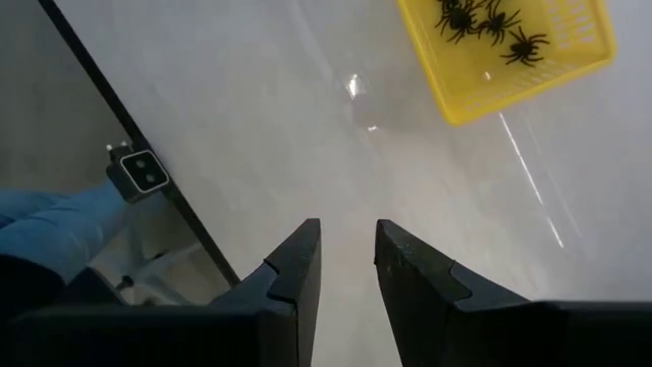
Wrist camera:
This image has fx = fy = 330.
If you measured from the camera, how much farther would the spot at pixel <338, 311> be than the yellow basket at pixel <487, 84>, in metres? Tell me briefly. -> 0.11m farther.
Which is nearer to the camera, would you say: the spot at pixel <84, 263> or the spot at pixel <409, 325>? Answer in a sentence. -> The spot at pixel <409, 325> is closer.
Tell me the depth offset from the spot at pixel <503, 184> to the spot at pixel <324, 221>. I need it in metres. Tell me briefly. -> 0.05m behind.
